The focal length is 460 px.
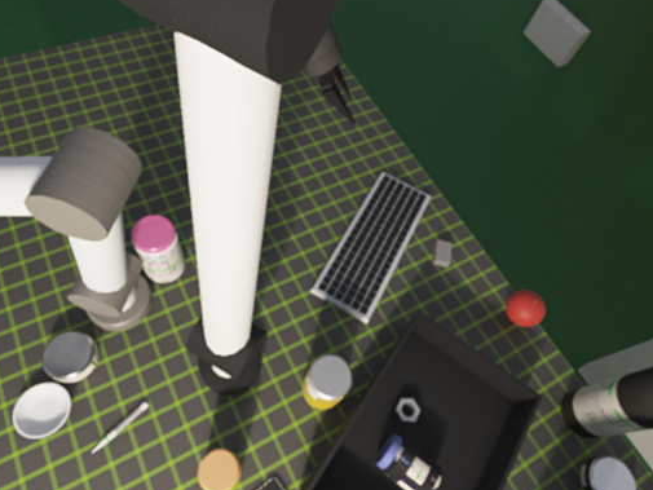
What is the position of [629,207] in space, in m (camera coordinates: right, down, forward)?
(1.574, -0.196, 2.424)

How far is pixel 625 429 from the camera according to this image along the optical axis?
0.785 meters

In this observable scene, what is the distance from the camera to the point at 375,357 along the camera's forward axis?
35.38 inches

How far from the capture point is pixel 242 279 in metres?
0.485

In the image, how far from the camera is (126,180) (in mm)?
508

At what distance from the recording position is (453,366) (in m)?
0.911

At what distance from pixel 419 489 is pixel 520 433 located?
0.671 ft

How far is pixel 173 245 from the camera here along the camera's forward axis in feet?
2.664

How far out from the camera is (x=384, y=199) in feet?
3.469

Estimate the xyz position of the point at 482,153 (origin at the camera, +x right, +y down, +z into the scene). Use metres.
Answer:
(0.831, -0.489, 2.453)

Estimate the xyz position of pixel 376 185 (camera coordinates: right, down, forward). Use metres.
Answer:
(0.118, -0.140, 1.077)

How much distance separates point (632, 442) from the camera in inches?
72.36

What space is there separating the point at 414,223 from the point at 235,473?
628mm

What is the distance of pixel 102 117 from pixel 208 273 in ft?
2.613

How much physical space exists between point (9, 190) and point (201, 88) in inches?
13.47

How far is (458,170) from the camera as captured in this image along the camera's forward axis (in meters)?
2.372

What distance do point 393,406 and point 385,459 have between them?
0.371ft

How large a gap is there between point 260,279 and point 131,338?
0.873ft
